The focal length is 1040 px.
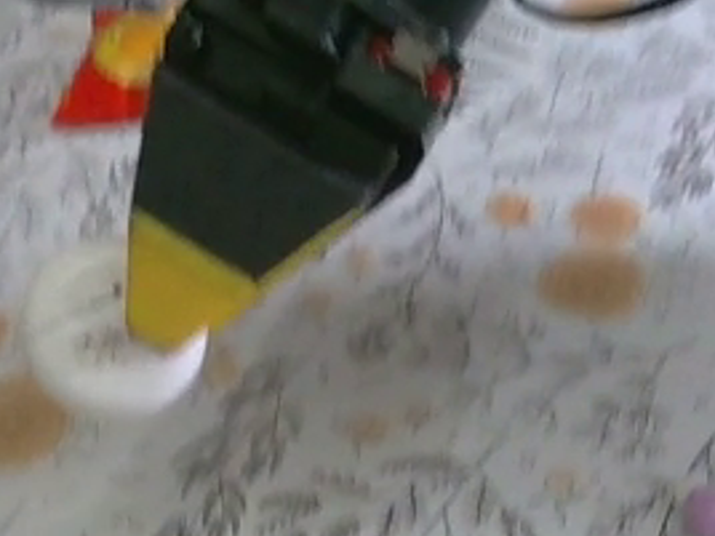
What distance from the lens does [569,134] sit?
0.474 metres

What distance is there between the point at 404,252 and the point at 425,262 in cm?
1.2

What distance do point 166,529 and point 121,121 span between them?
25.5cm

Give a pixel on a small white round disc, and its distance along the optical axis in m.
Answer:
[116,340], 0.272 m

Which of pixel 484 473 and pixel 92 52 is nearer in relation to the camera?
pixel 484 473

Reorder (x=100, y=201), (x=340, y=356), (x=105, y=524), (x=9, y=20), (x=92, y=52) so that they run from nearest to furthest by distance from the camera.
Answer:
(x=105, y=524) < (x=340, y=356) < (x=100, y=201) < (x=92, y=52) < (x=9, y=20)

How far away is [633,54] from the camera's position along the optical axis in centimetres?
51.9

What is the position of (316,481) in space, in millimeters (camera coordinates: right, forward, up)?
(-14, 339, -70)

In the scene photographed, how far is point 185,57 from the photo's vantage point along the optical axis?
0.812ft

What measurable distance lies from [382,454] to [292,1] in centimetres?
17.1

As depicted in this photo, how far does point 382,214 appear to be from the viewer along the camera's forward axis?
0.445 m

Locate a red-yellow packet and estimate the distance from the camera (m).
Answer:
(116, 60), 0.541 m

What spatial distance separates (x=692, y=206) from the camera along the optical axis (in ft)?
1.399

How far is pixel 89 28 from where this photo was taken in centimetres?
61.3

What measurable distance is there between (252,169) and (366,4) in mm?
45

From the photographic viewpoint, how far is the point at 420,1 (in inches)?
9.83

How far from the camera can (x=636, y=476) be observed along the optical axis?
0.329m

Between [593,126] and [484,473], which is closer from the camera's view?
[484,473]

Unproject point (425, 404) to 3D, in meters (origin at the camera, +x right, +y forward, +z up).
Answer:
(0.023, 0.361, -0.047)
